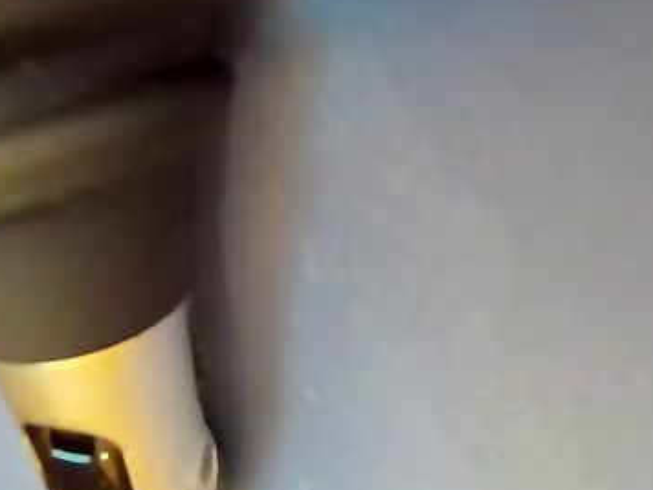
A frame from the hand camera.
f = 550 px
depth to the point at <477, 481>:
17.2 cm
closest between the point at <569, 167> and the point at <92, 434>:
the point at <92, 434>
closest to lens, the point at <569, 426> or the point at <131, 162>:
the point at <131, 162>
